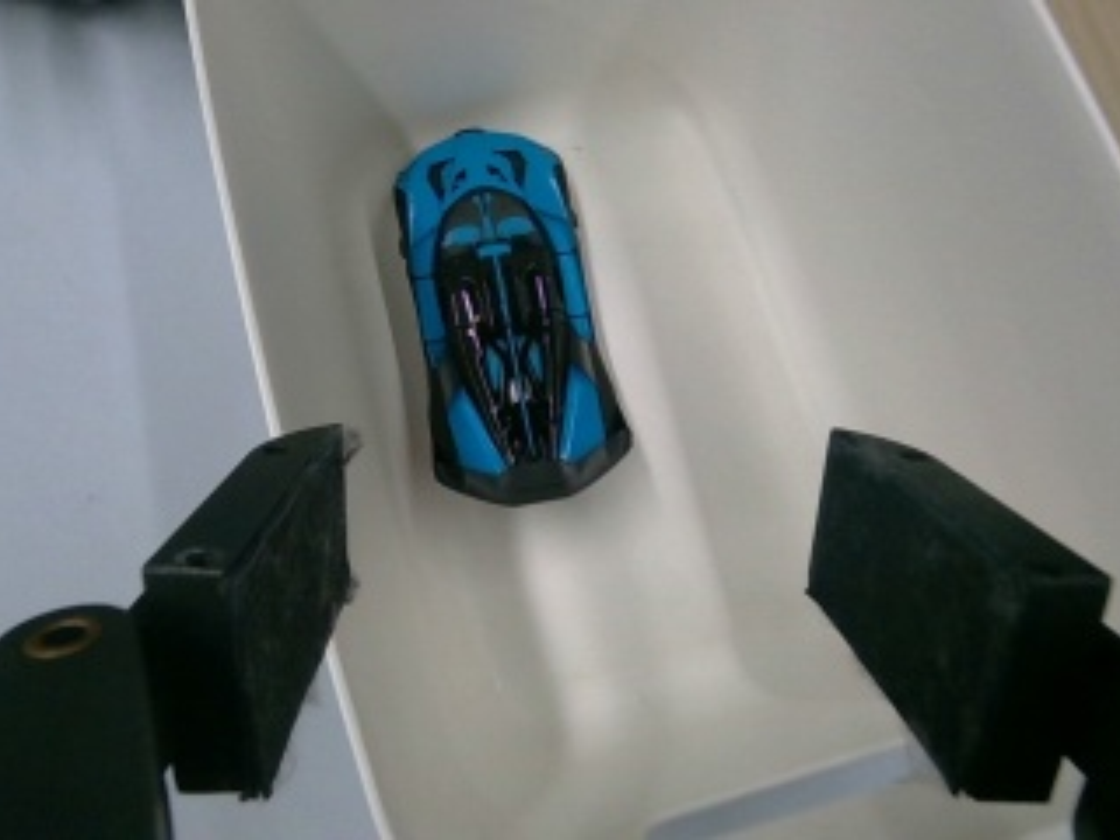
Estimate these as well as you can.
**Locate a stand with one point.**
Can't see any stand.

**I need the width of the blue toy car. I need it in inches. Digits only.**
2.5

